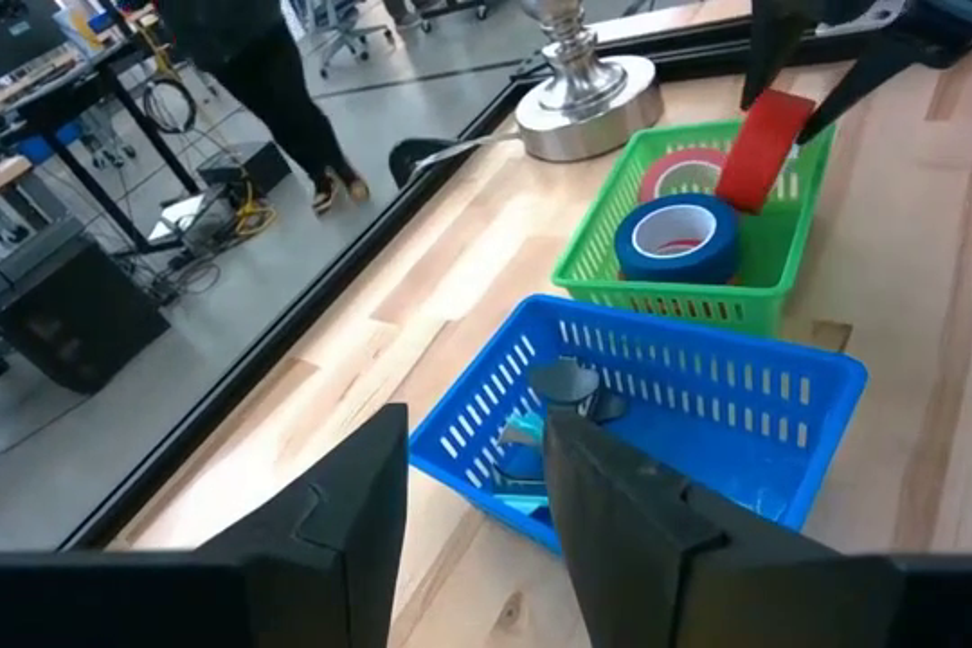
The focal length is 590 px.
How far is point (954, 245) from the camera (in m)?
0.298
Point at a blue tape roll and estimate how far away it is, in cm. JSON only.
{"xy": [675, 236], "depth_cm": 33.0}
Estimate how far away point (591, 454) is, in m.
0.083
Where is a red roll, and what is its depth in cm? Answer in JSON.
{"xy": [780, 114], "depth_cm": 29.0}
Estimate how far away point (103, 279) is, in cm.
254.8
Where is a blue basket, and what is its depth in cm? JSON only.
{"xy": [744, 398], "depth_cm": 25.9}
